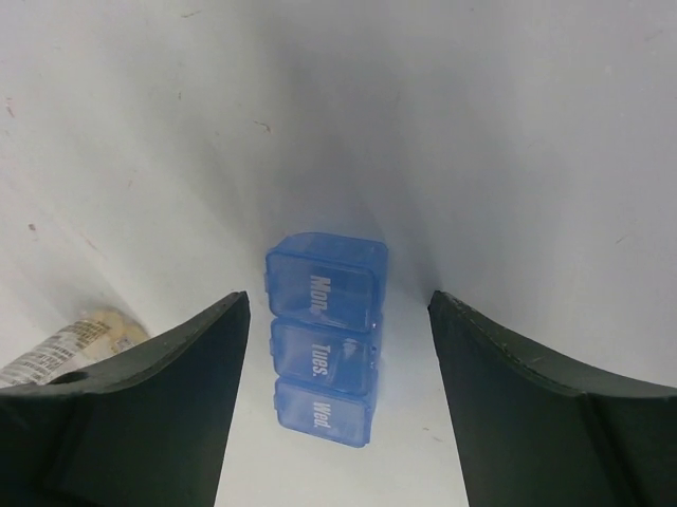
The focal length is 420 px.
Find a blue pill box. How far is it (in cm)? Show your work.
Position in the image: (325, 279)
Edges: (267, 271), (384, 289)
Size in the image = sqrt((384 - 267)**2 + (289 - 271)**2) = 118 px
Physical size ~ 4.0 cm
Depth = focal length * physical size / size in the image = 420 * 4.0 / 118 = 14.2 cm
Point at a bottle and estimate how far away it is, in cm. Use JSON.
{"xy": [102, 335], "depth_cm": 19.7}
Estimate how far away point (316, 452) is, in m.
0.213
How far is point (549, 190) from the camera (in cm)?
12.2
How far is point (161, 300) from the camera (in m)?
0.198
